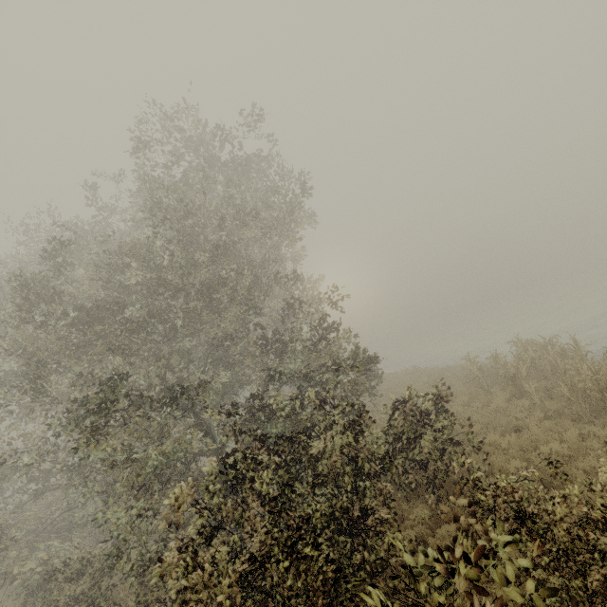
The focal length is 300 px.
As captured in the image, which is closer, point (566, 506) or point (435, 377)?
point (566, 506)

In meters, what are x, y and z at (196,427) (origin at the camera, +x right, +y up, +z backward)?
(-3.33, -3.87, -9.48)

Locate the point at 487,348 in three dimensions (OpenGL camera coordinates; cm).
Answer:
(1601, -391, -2634)

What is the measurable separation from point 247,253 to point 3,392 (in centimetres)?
835

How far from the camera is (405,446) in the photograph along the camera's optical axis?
9320 mm

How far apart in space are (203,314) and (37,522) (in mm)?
14803

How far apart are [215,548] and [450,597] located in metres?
2.72

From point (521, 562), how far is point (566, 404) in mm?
10135

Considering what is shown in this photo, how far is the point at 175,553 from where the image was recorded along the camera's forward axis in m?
3.38

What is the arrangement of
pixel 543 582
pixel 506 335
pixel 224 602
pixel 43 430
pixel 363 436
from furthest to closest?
pixel 506 335, pixel 43 430, pixel 363 436, pixel 543 582, pixel 224 602

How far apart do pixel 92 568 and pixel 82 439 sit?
7669mm

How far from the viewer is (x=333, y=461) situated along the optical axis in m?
5.86

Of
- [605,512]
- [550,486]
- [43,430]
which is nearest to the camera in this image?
[605,512]

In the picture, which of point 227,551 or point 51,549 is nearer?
point 227,551

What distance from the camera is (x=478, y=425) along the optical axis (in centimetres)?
1249

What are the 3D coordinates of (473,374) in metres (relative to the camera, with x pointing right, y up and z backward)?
(9.86, -4.09, -17.58)

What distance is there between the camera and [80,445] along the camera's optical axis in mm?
5598

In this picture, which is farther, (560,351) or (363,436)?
(560,351)

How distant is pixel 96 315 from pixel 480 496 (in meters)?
9.71
